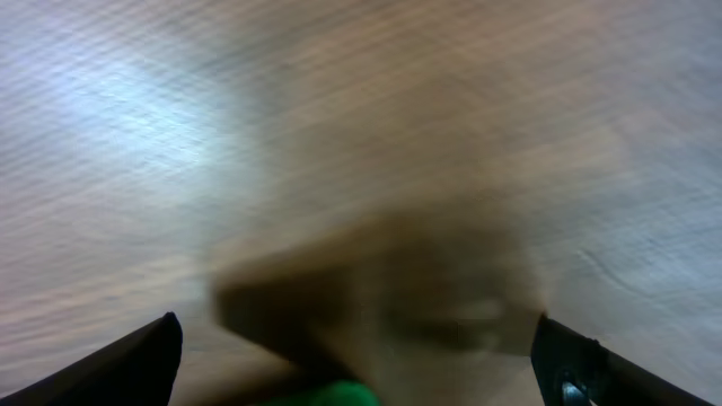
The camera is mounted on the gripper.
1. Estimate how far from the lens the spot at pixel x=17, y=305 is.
11.4 cm.
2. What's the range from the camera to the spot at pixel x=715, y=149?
7.6 cm.
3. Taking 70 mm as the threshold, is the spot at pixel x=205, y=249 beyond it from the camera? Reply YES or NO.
YES.
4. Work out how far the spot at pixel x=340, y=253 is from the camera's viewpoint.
9.4 cm.
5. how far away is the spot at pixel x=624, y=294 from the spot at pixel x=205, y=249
10.8 cm.
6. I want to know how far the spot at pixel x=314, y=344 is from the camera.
10.6 cm.
